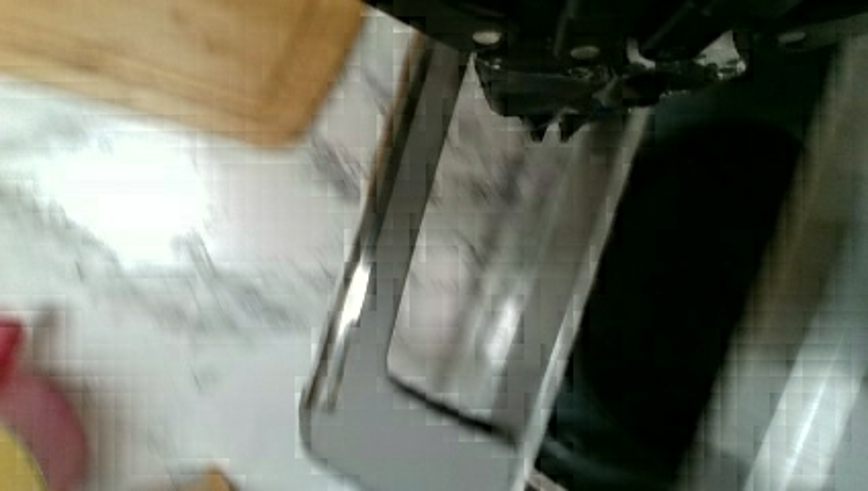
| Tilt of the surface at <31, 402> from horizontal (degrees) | 86 |
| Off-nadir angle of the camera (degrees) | 15 |
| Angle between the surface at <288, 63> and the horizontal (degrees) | 2 |
